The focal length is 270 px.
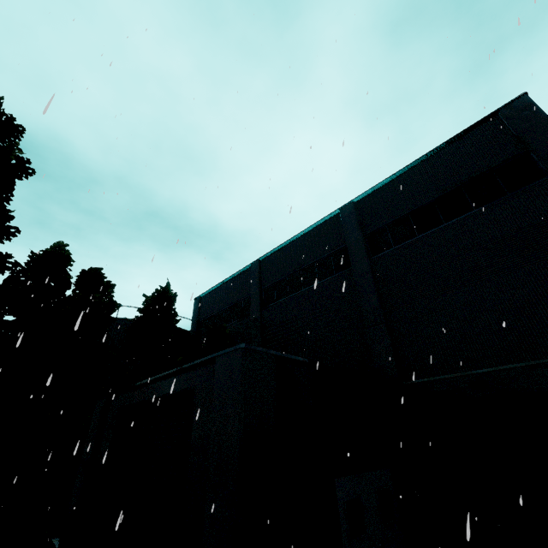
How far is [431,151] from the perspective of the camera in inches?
524

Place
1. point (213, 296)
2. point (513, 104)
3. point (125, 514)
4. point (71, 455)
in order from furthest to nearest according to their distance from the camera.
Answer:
1. point (213, 296)
2. point (71, 455)
3. point (513, 104)
4. point (125, 514)

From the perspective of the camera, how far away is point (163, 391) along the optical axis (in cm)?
777

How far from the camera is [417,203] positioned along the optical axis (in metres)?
13.1

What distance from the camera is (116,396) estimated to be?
10195 mm

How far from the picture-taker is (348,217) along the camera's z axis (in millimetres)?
15648

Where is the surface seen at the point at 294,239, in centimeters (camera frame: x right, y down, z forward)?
(143, -236, 1866)

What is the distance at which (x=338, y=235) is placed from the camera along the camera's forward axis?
16.0 meters

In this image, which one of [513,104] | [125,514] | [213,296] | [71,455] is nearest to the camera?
[125,514]

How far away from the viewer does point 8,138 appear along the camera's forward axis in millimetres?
9305

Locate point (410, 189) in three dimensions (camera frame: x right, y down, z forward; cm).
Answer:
(680, -420, 1365)

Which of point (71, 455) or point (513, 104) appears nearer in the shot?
point (513, 104)

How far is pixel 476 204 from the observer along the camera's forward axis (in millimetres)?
11344

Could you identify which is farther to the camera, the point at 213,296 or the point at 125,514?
the point at 213,296

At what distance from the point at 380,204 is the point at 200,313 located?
17.2 metres

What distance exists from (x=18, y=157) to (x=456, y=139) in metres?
17.8

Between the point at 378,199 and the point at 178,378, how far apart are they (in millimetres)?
13053

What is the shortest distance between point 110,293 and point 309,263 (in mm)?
12019

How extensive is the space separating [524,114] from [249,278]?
1686 cm

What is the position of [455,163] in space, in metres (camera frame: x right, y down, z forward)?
(8.27, -5.04, 12.46)

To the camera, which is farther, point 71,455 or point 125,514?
point 71,455

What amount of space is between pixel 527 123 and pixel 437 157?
3253 millimetres

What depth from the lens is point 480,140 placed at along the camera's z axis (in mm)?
12008
